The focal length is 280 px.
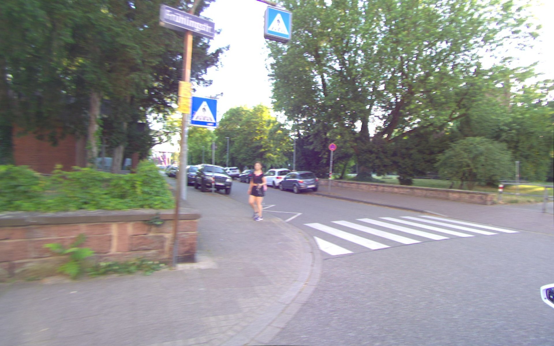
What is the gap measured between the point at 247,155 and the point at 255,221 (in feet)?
119

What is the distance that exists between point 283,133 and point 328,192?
1839 cm

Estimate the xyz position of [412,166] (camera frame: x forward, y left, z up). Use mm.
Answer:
(18851, -8824, 528)

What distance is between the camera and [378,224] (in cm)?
825

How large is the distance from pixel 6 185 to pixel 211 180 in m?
11.9

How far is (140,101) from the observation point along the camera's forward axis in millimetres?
15170

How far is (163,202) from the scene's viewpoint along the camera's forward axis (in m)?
4.58

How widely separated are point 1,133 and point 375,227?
1379 centimetres

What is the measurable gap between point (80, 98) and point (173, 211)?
9458mm

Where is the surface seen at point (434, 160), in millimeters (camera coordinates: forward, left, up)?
(15881, -8692, 784)

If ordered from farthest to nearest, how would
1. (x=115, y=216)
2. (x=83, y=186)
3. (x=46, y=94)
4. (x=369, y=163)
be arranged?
(x=369, y=163), (x=46, y=94), (x=83, y=186), (x=115, y=216)

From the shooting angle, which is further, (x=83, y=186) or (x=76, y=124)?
(x=76, y=124)

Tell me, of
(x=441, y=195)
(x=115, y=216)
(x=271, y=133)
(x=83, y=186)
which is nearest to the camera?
(x=115, y=216)

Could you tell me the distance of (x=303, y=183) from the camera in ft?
64.5

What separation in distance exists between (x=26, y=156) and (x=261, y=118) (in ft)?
109

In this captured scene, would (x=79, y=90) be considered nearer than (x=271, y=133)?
Yes

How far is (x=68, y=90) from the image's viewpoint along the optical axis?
11198mm

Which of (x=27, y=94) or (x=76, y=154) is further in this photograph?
(x=76, y=154)

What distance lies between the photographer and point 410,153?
705 inches

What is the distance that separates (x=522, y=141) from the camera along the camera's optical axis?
2025 centimetres

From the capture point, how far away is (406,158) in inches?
726

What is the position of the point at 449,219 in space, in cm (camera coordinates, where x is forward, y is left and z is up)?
(980, -589, -147)

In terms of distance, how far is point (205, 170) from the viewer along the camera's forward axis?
17.5 meters
